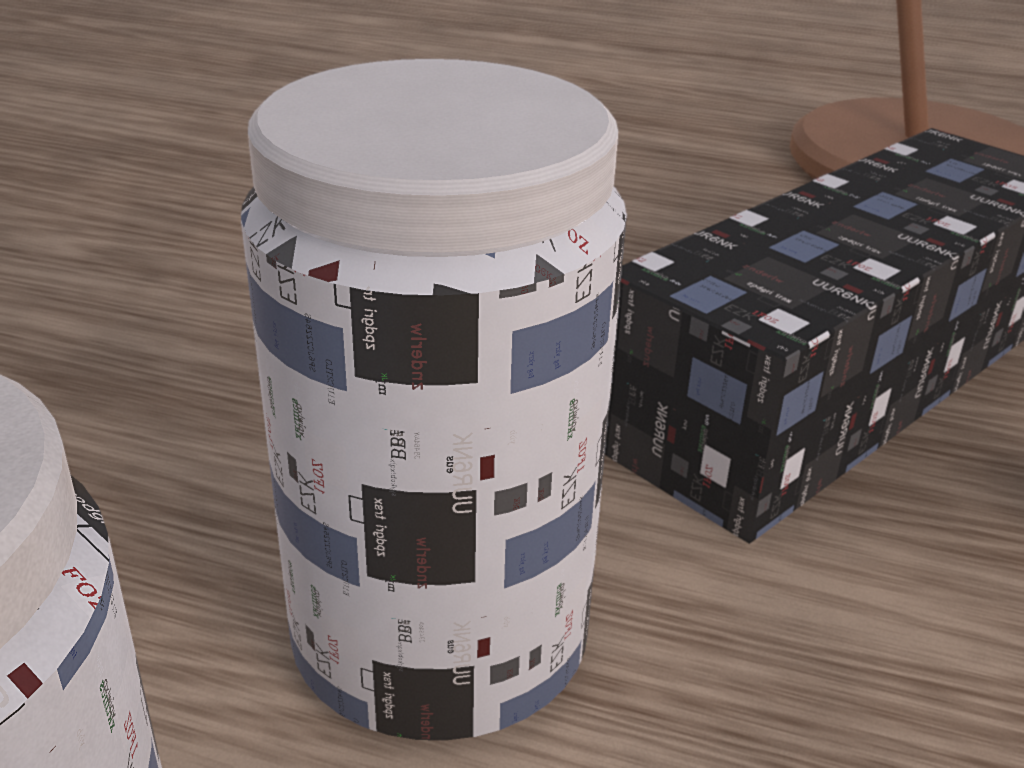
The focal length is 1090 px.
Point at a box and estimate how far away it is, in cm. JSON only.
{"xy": [816, 326], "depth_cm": 31.4}
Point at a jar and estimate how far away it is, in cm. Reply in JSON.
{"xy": [435, 380], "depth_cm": 20.8}
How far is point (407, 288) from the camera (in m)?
0.20
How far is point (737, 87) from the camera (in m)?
0.71
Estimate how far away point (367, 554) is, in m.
0.23
